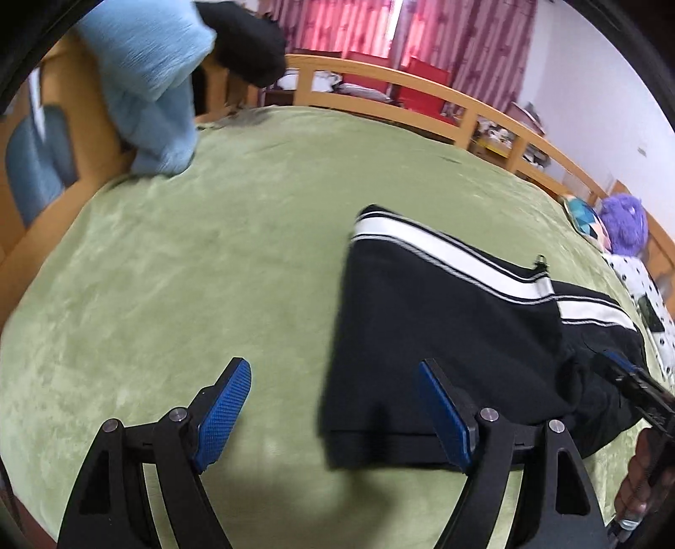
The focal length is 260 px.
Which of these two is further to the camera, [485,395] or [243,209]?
[243,209]

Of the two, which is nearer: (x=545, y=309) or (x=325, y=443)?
(x=325, y=443)

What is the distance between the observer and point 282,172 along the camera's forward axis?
423 millimetres

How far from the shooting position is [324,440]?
159 millimetres

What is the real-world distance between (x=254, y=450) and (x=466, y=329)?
0.666 ft

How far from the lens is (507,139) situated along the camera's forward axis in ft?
4.299

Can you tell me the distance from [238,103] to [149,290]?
885mm

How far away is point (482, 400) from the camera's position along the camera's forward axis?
17.4 centimetres

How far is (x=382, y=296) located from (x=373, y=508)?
166 millimetres

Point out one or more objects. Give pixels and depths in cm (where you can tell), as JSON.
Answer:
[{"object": "dark garment", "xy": [244, 38]}, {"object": "purple plush toy", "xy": [624, 223]}, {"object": "light blue blanket", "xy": [147, 85]}, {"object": "wooden rail", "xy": [422, 105], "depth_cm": 155.6}, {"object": "green bed cover", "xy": [190, 275], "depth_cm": 23.5}]

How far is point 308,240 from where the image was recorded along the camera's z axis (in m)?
0.304

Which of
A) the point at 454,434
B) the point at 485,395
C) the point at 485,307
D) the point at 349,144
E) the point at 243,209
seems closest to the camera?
the point at 454,434

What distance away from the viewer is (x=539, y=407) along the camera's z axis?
0.567 ft

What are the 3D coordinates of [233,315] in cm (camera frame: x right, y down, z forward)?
(-8.9, 1.9, 21.5)

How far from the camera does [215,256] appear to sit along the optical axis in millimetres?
260

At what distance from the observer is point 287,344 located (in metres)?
0.207

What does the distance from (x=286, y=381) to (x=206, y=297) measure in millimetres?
110

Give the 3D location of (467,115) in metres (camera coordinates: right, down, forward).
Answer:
(0.502, -0.681, 0.723)
